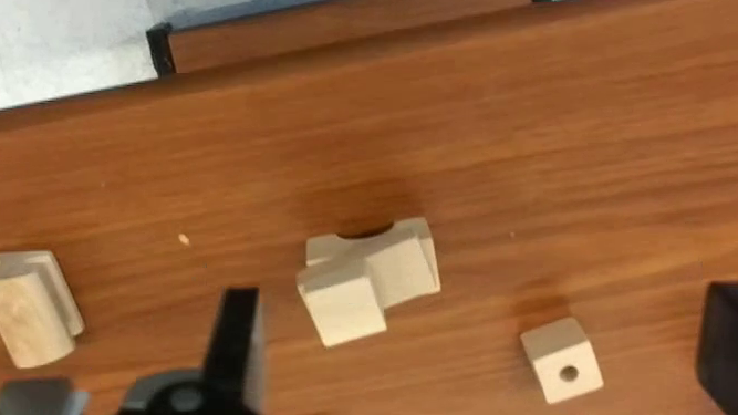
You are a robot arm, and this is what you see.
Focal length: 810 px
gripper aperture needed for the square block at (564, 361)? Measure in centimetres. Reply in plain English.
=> The square block at (564, 361) has a width of 3.2 centimetres.
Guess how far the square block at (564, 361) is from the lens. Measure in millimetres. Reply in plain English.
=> Seen from the camera, the square block at (564, 361) lies at a depth of 420 millimetres.
